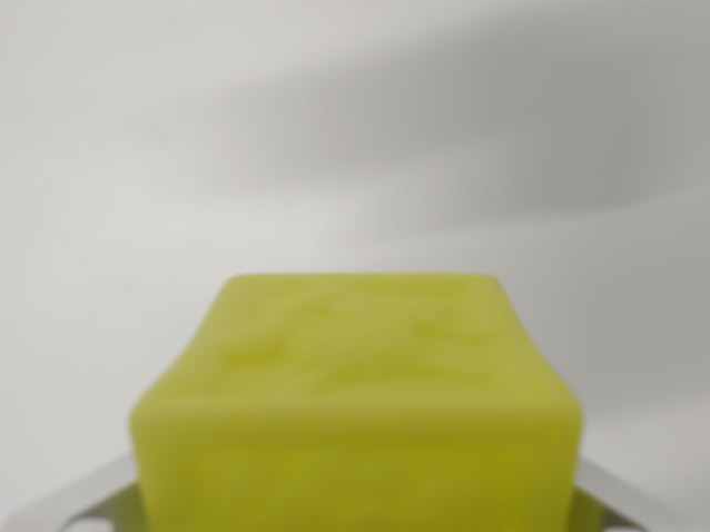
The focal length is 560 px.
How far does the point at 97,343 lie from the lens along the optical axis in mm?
287

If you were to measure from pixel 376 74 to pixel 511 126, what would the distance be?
0.064 metres

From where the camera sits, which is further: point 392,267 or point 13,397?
point 13,397

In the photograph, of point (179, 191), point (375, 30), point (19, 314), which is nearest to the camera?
point (375, 30)

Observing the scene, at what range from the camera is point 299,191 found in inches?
10.32

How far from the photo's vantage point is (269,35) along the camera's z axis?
0.797 ft

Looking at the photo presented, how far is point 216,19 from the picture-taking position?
9.52 inches

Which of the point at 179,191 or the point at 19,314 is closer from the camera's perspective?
the point at 179,191

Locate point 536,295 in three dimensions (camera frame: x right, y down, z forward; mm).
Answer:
(89, 14, 274)

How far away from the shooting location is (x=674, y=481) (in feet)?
0.993

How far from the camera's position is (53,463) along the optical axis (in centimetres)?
30.9

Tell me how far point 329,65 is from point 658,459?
0.262 m

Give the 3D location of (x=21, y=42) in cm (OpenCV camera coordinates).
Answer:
(-14.4, -9.6, 24.7)

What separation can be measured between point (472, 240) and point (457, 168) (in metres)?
0.035

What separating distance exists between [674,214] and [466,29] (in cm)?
12.8

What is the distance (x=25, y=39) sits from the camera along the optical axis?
0.246 meters

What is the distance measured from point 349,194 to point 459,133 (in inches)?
2.22

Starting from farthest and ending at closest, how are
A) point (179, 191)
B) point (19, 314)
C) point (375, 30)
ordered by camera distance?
point (19, 314) > point (179, 191) > point (375, 30)

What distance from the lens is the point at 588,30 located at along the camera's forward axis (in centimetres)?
23.9

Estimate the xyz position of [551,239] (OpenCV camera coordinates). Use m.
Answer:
(0.093, -0.012, 0.266)

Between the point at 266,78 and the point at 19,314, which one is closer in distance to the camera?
the point at 266,78

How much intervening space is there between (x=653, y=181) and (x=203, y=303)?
22.0cm

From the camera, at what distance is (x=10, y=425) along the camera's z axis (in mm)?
302
